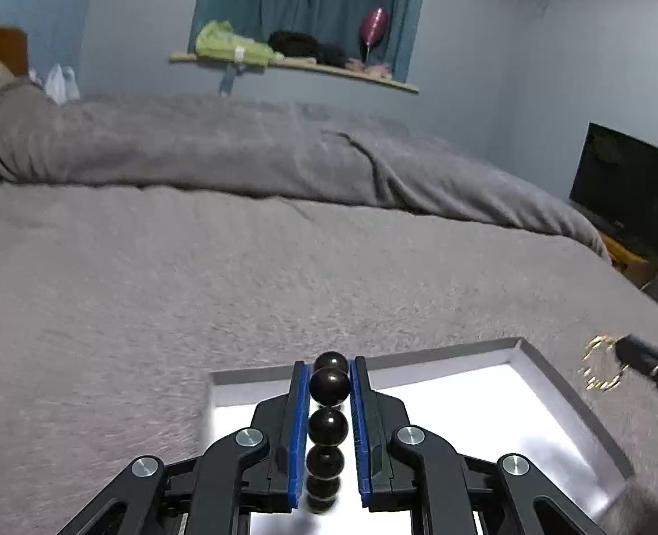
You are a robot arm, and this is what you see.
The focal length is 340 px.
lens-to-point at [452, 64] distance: 203 cm.
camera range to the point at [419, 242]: 56 cm.
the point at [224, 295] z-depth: 35 cm.
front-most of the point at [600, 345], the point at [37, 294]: The point at [600, 345].
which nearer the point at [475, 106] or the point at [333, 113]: The point at [333, 113].
